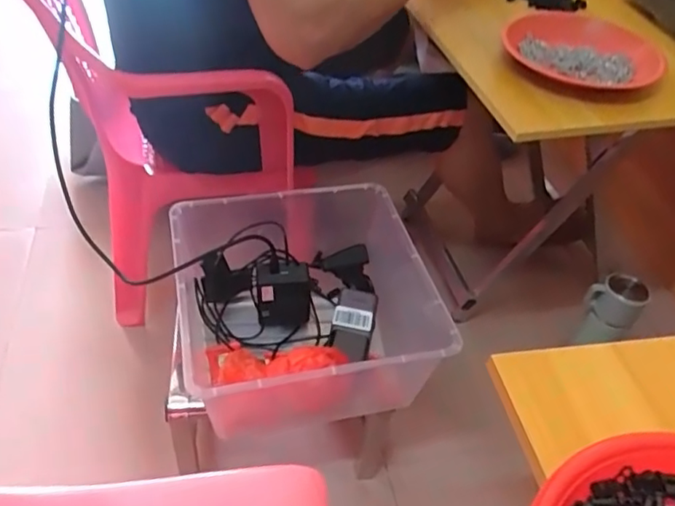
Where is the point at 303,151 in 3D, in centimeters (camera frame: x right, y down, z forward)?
(-5.4, -15.8, 91.4)

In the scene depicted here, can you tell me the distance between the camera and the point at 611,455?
1.255 feet

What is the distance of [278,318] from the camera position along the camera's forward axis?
812mm

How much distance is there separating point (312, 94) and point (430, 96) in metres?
0.205

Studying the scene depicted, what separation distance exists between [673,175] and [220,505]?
99.4 centimetres

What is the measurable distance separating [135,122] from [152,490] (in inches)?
23.15

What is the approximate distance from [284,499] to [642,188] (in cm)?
94.9

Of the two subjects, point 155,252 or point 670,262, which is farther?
point 670,262

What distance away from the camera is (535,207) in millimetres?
1320

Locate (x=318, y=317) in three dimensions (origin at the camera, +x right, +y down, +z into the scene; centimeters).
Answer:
(-2.8, 9.4, 85.5)

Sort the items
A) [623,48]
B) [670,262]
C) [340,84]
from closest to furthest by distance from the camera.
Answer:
[623,48]
[340,84]
[670,262]

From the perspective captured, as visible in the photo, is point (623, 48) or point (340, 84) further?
point (340, 84)

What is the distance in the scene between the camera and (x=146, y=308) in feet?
3.538

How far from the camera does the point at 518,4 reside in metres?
0.933

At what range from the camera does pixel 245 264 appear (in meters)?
0.823

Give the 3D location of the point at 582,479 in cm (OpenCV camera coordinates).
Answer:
(15.2, 14.1, 37.3)

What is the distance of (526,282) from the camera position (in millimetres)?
1275

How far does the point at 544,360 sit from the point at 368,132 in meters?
0.524

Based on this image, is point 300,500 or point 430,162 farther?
point 430,162

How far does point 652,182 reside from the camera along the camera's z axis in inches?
41.38

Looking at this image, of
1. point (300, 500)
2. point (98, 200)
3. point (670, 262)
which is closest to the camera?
point (300, 500)

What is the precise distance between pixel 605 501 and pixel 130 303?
0.899 m

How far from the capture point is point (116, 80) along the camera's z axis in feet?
2.399
